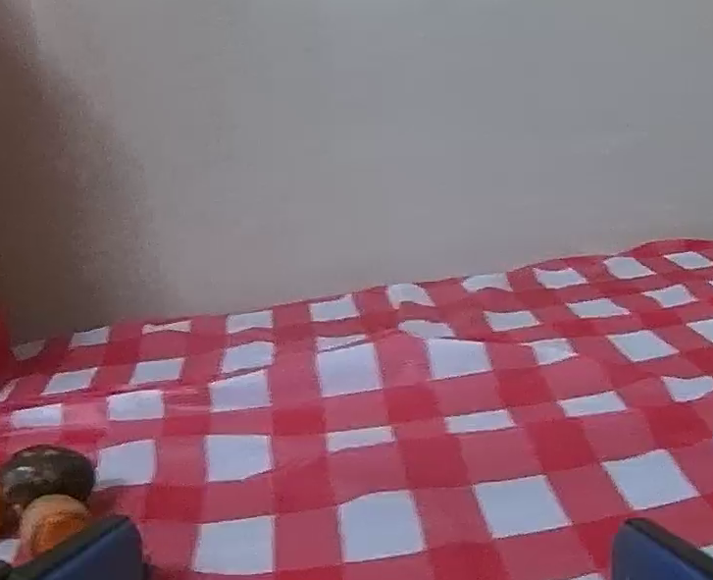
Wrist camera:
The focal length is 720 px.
what is distance of the spot at pixel (x=594, y=507) to the camera
Give it in cm. Number only. -> 26.9
So how far away from us is the spot at pixel (x=60, y=166) in this picture? Give it in cm. Number only. -> 49.6
How far away from the viewer does the spot at pixel (x=647, y=222) sit? Give it in cm. Number only. -> 56.1
How far from the camera would you say the spot at pixel (x=387, y=107) is? Give it in cm. Number only. -> 51.3
From the camera, how far is the spot at pixel (x=333, y=267)? Give it in cm. Number only. -> 54.2
